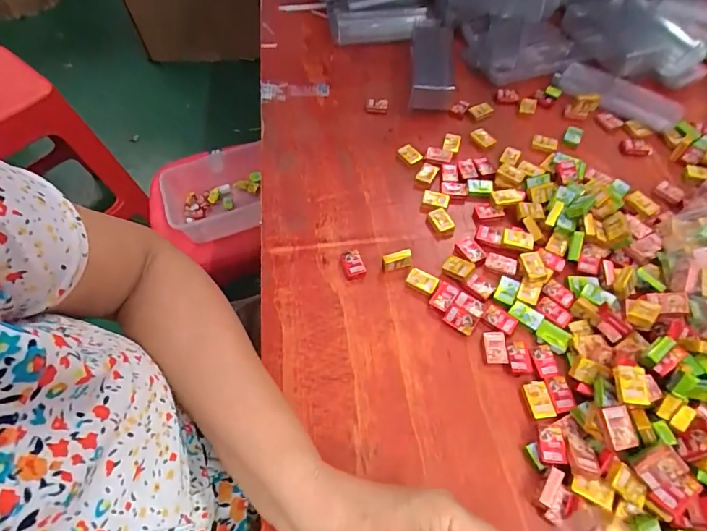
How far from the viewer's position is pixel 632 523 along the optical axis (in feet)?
0.887

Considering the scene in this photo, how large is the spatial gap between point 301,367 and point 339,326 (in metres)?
0.046

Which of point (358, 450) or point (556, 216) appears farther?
point (556, 216)

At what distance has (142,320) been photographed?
0.919ft

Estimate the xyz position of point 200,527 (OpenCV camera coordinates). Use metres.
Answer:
(-0.095, 0.162, 0.263)

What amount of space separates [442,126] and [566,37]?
20.7cm

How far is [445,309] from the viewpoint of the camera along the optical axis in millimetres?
354

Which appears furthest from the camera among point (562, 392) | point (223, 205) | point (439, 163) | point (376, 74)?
point (223, 205)

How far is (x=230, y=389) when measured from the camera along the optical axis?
0.258m

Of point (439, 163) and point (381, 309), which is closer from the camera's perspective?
point (381, 309)

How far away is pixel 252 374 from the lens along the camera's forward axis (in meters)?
0.267

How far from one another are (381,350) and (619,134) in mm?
358

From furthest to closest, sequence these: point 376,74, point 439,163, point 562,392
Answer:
point 376,74, point 439,163, point 562,392

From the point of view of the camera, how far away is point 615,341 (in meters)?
0.323

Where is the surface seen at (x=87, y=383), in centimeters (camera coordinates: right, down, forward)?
(-12.8, 5.6, 20.4)

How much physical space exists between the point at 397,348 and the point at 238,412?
0.462ft

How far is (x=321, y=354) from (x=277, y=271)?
8.9 centimetres

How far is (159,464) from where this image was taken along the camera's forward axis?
0.236 meters

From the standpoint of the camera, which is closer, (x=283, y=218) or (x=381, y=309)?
(x=381, y=309)

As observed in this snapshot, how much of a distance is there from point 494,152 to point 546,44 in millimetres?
184

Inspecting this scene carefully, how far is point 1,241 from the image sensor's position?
0.640ft

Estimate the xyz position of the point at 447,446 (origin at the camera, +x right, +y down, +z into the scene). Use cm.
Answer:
(6.7, 12.9, 30.4)

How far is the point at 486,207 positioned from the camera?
1.327 feet
